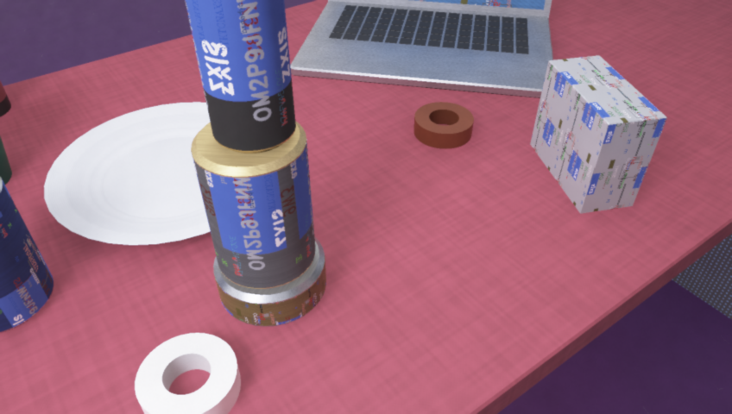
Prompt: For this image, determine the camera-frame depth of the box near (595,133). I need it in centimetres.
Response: 49.6 cm

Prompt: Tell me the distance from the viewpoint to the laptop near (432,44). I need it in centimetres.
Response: 77.2 cm

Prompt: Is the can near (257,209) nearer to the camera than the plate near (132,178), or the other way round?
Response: the can

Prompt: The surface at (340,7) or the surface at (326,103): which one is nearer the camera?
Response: the surface at (326,103)

